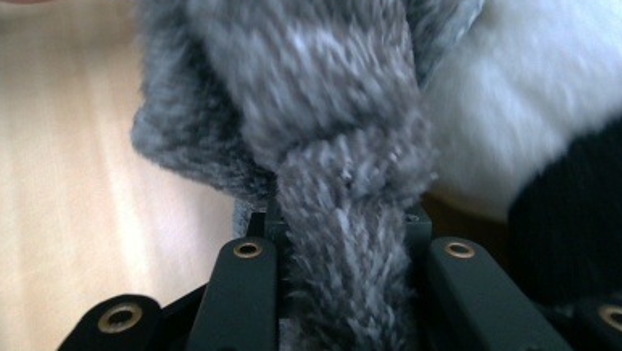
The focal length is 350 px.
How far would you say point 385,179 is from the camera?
0.074 m

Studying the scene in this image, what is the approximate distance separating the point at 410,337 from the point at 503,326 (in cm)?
2.2

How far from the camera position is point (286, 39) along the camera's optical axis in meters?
0.071

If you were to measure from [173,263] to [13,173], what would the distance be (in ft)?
0.368

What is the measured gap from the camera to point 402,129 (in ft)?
0.249

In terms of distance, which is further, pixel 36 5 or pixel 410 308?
pixel 36 5

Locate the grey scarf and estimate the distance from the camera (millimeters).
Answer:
(326,142), 75 millimeters

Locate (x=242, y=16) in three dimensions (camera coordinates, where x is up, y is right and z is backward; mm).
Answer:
(33, -14, -71)

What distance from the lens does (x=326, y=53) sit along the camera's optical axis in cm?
7.1

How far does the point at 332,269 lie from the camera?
0.070 meters

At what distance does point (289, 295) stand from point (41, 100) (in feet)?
0.684

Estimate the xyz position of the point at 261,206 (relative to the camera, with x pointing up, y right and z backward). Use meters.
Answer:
(-0.010, -0.015, -0.110)

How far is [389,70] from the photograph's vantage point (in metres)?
0.074

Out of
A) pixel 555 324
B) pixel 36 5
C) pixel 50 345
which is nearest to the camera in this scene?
pixel 555 324

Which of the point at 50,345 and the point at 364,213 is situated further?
the point at 50,345

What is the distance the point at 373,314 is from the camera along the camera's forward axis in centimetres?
6.8

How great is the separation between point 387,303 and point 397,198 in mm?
22

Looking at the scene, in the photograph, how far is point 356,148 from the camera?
74 millimetres
